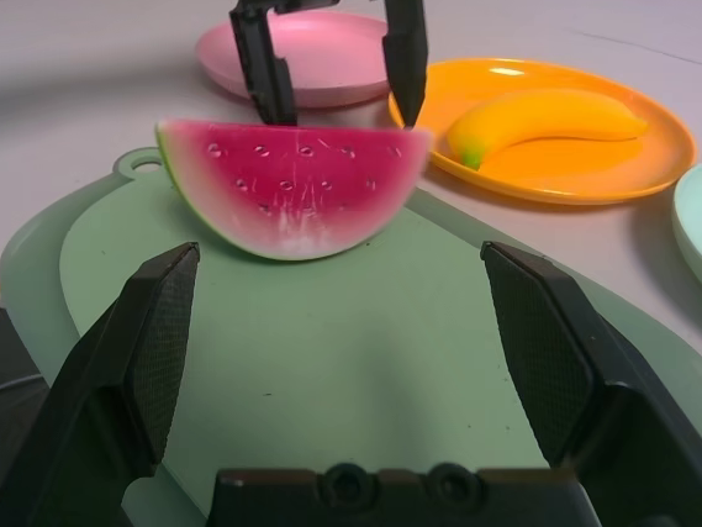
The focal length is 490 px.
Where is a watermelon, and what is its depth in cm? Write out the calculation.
Position in the image: (289, 193)
Endpoints: (178, 188), (408, 197)
Size in pixels = √((408 − 178)² + (197 − 188)²) = 230 px
Actual size ≈ 11.0 cm
Depth = focal length × actual size ÷ size in pixels = 490 × 11.0 ÷ 230 = 23.4 cm
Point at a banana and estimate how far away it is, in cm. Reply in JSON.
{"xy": [520, 116], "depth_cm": 30.6}
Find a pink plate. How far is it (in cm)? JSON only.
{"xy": [333, 52], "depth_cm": 44.0}
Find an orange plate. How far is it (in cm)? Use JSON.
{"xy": [552, 169], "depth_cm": 29.8}
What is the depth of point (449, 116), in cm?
35.0
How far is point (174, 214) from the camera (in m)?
0.268
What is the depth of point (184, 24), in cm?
52.0
